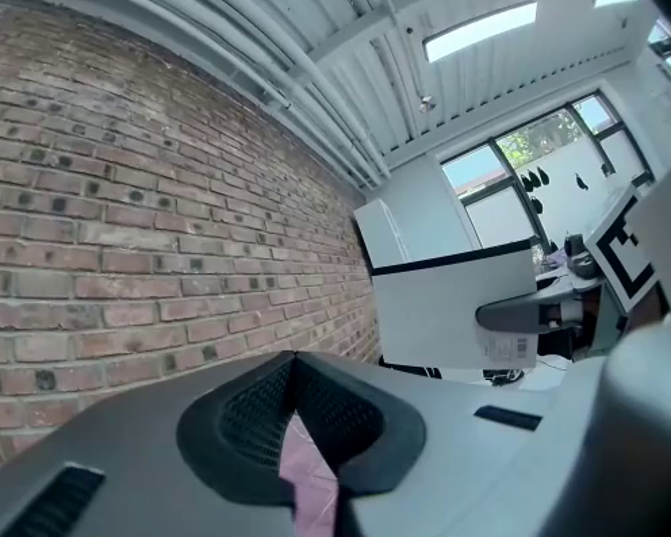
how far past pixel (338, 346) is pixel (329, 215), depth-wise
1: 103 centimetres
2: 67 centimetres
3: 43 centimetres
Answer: 3
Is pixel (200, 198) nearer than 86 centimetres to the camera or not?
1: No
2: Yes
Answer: 2
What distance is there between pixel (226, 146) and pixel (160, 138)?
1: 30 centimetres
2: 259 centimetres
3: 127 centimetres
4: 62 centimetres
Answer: 1
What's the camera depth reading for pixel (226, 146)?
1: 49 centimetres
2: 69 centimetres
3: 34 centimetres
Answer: 2
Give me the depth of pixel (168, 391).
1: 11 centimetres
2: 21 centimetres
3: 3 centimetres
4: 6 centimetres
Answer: 4
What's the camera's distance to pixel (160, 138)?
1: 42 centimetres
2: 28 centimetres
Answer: 1
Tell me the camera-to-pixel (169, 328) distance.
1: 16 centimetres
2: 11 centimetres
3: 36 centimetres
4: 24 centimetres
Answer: 3
